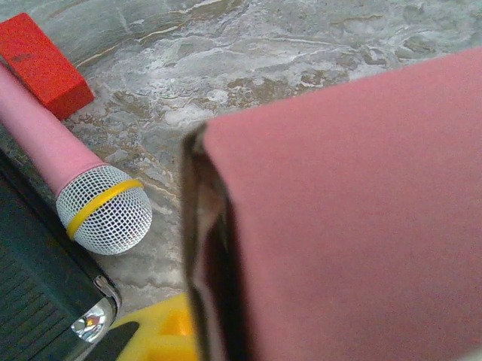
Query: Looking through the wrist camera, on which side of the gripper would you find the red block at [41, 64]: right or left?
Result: left
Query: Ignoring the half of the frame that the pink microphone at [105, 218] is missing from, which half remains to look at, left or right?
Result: left
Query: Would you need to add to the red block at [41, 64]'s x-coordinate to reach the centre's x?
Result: yes
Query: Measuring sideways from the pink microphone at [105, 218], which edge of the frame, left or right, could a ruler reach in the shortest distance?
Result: left
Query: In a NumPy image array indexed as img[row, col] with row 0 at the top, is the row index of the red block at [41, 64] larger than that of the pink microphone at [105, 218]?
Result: no
